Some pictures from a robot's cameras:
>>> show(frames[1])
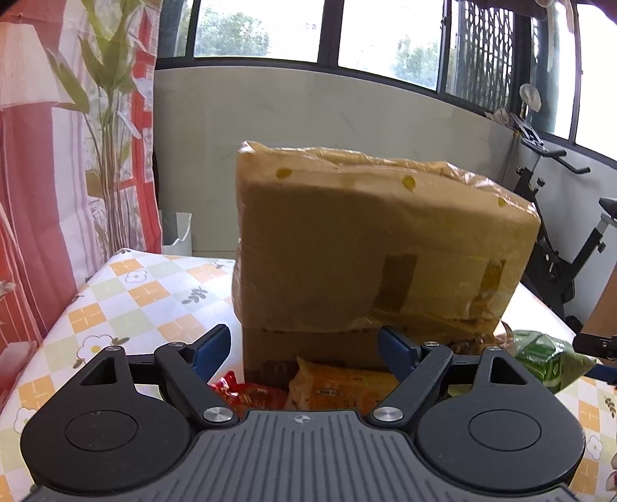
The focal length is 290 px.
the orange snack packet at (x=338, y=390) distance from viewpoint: 0.236 m.
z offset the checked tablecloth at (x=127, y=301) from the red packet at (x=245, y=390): 0.113 m.
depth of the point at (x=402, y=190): 0.191 m.
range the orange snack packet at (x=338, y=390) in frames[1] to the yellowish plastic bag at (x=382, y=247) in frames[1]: 0.129 m.
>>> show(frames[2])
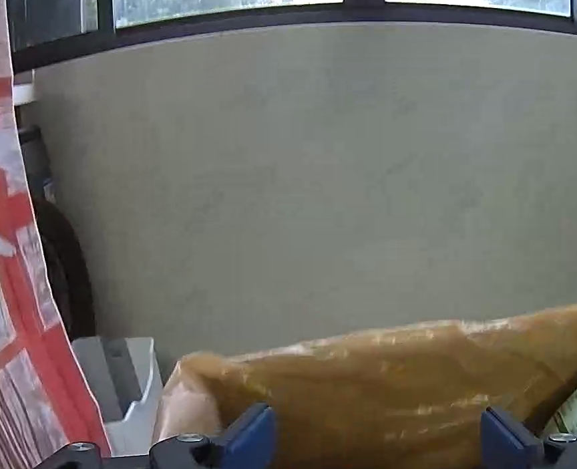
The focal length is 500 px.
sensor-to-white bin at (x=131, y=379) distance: 1.026 m.
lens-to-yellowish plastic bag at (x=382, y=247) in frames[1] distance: 0.210 m.
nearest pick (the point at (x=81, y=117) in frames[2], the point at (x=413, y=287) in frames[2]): The point at (x=81, y=117) in frames[2].
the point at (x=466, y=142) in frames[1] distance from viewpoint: 1.487 m.
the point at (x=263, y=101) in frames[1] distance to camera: 1.228 m.
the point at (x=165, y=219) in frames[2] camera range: 1.331 m.
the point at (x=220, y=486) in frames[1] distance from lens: 0.039 m.
